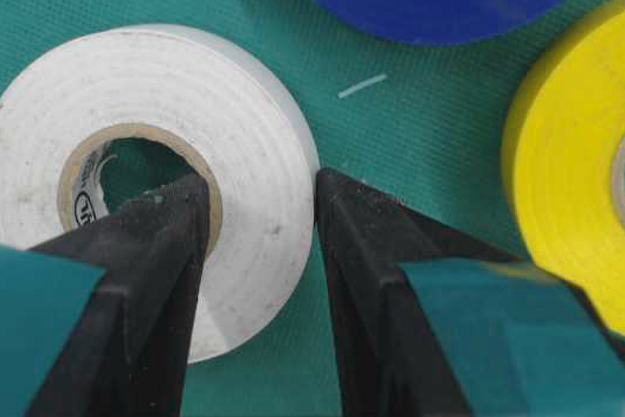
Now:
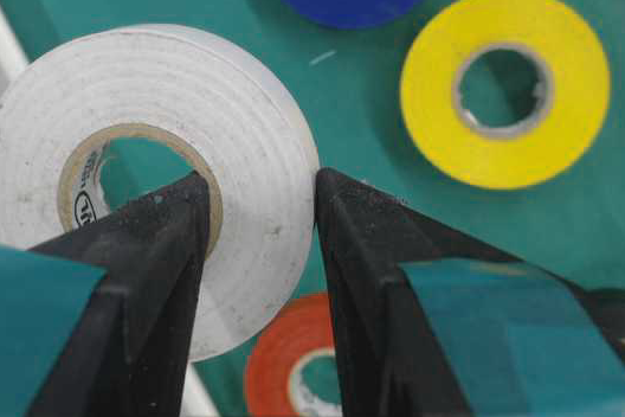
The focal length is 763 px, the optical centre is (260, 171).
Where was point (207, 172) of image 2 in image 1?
moved
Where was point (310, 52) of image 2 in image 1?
[343, 75]
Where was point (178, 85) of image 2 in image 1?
moved
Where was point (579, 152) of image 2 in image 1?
out of view
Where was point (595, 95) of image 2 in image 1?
out of view
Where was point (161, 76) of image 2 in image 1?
moved
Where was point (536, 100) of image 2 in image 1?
out of view
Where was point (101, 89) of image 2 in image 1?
moved
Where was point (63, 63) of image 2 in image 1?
moved
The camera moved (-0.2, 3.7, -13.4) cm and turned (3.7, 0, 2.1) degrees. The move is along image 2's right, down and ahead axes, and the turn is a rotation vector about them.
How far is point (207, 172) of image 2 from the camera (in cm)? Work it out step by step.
In image 1: it moved, so can't triangulate
Estimated depth ≈ 15.5 cm
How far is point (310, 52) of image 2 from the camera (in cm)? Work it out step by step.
In image 1: (343, 75)
Lens distortion: small
With the camera's turn undone = (343, 75) rotated by (-3.7, 0, -2.1) degrees = (340, 122)
Disparity in y = 122 - 52 = 70 px
Pixels from centre = 122 - 171 = -49 px
Depth = (focal length · move down - pixels from centre · move ahead) / disparity = (763 · 3.7 - (-49) · (-13.4)) / 70 = (2823.1 - 656.6) / 70 = 2166.5 / 70 = 30.9 cm
